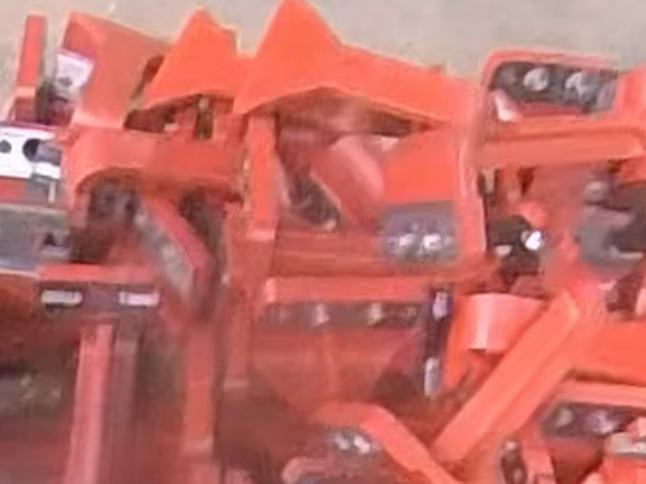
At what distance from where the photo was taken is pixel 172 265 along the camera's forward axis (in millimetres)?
884

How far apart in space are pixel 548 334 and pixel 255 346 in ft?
0.558

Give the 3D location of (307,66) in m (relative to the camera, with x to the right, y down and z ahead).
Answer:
(-0.011, -0.110, 0.847)

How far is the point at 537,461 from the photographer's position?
2.529ft

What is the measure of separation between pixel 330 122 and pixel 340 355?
7.07 inches

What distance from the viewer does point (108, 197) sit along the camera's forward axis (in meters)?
0.932

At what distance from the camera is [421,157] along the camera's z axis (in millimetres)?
883

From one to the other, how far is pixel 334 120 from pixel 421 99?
0.329 feet

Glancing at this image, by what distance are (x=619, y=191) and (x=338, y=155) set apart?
0.184m

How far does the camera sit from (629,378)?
31.95 inches

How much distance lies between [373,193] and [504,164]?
0.110 metres

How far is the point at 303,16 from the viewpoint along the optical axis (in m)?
0.863

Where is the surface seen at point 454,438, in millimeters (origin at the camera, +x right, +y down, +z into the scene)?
(75, 114, 772)

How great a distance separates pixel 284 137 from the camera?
1004mm

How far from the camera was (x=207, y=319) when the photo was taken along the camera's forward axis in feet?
2.826

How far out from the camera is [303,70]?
84.9 cm

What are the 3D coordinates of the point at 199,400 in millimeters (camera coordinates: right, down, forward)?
(-73, 93, 775)
